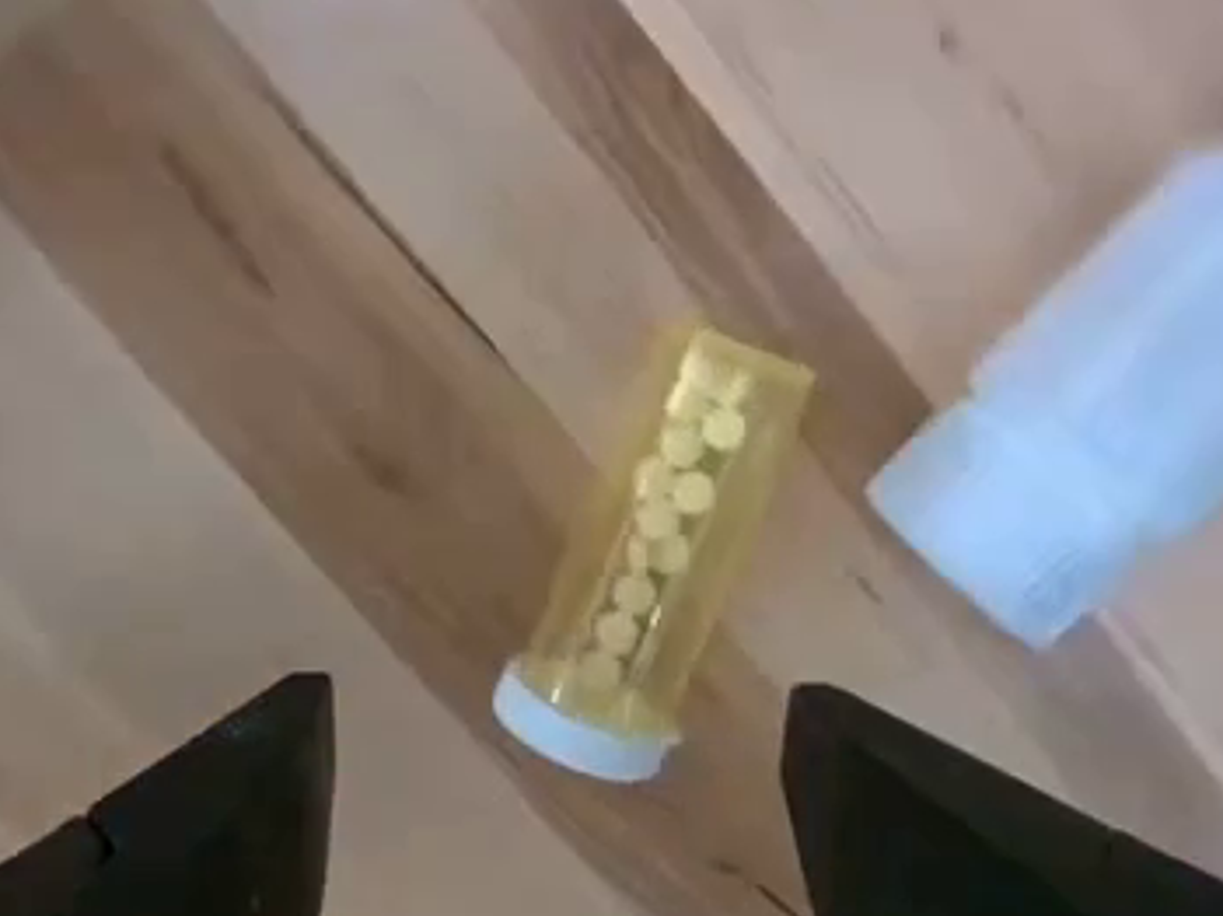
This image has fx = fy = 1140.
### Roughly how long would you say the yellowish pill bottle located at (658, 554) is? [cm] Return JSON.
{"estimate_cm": 7}

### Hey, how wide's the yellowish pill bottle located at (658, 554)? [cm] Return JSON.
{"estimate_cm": 3}

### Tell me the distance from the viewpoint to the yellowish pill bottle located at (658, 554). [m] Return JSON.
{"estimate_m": 0.18}

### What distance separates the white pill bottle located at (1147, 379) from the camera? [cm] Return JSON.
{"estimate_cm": 15}

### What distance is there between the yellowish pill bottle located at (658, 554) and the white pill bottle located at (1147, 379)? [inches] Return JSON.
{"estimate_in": 3}

